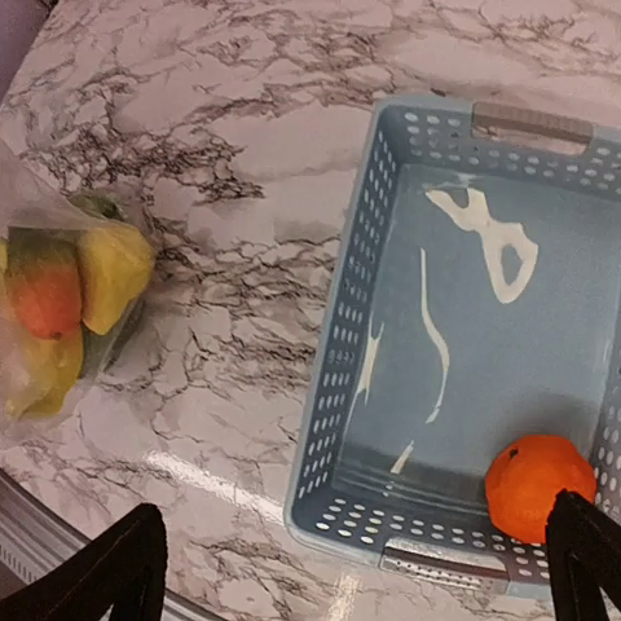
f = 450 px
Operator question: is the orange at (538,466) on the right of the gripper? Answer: yes
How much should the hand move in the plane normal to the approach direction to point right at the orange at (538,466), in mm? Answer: right by 114 millimetres / down by 105 millimetres
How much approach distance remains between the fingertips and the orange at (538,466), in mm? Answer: 113 millimetres
